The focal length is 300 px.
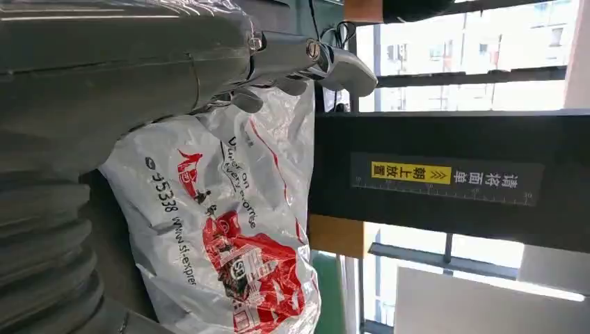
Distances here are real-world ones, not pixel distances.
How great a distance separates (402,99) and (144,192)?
2.422 m

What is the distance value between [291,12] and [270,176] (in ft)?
0.870

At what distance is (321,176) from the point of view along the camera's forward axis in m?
0.375

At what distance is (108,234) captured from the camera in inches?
6.96

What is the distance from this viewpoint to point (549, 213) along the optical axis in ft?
0.902

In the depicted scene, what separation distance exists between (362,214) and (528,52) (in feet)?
7.289

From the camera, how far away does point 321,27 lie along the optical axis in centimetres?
48.6

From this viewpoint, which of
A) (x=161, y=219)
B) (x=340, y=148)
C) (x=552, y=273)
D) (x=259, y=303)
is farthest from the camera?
(x=552, y=273)

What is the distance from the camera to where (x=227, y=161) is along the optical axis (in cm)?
18.3

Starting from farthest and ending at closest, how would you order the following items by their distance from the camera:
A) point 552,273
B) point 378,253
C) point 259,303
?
1. point 378,253
2. point 552,273
3. point 259,303

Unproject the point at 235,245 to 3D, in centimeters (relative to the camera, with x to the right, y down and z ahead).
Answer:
(-4.2, 5.0, 19.2)

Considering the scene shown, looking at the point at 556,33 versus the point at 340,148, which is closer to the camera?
the point at 340,148

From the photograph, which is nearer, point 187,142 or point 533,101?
point 187,142

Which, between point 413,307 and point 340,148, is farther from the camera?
point 413,307

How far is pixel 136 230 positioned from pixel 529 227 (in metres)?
0.336

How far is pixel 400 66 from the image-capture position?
89.66 inches

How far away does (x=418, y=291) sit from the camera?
2.165 metres

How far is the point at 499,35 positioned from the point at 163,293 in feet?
8.017

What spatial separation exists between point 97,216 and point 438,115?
0.981 feet

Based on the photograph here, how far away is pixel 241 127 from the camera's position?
0.193 m

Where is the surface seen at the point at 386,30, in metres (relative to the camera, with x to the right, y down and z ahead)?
(0.658, -1.055, 2.259)

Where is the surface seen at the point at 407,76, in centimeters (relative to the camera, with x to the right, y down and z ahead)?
(81.9, -70.6, 226.9)

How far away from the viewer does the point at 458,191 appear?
1.008 feet
